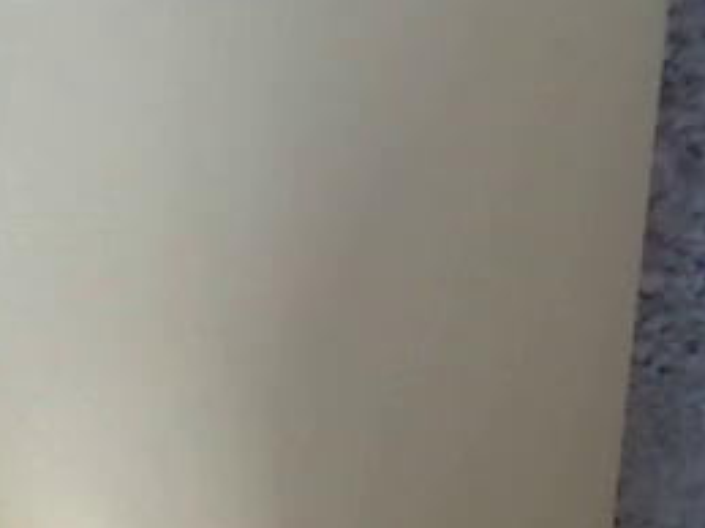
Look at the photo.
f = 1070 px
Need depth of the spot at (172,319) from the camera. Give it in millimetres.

approx. 88 millimetres

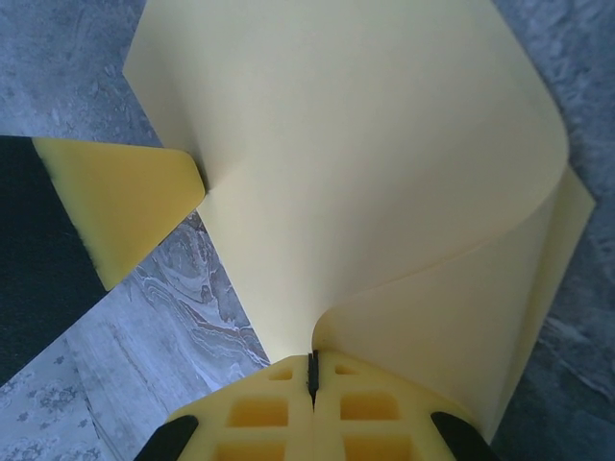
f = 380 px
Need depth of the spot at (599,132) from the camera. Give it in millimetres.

approx. 43 millimetres

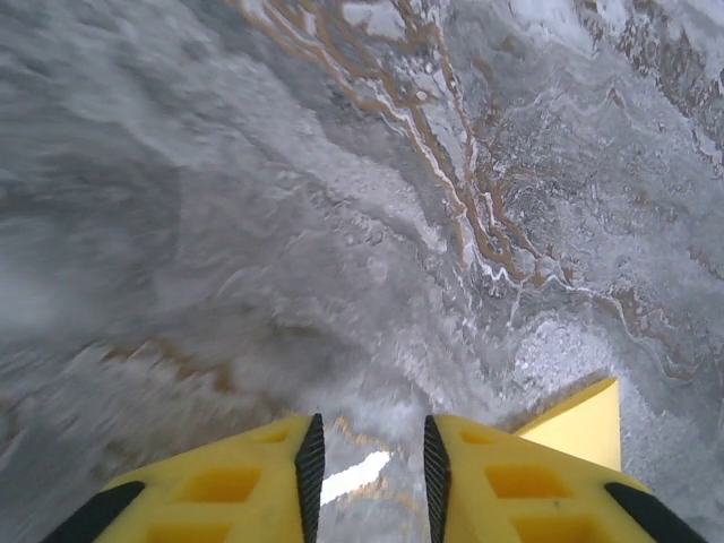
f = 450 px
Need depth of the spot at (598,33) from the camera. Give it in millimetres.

approx. 142 millimetres

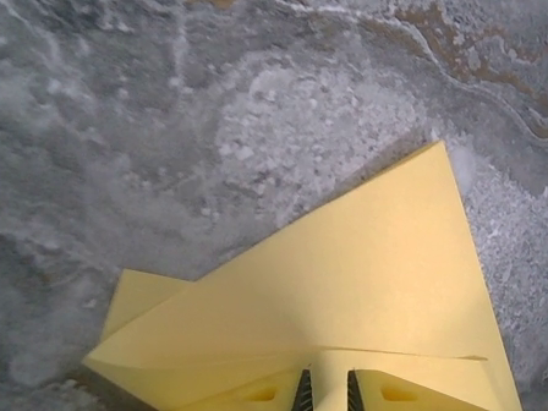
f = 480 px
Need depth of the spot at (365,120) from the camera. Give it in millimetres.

approx. 102 millimetres

